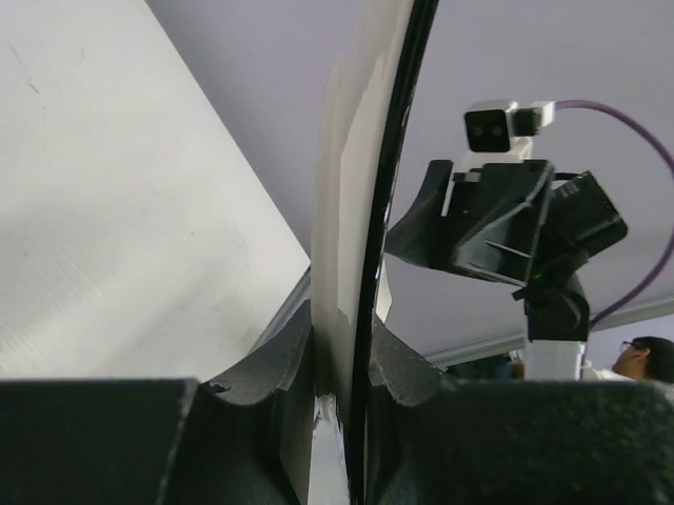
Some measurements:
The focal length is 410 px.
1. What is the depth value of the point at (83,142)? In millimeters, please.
490
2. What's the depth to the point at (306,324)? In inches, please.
4.5
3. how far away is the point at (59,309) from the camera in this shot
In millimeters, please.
404
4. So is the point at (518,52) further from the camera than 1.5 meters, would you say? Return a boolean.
false
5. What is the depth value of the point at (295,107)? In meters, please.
0.748
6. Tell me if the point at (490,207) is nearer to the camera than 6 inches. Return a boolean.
false
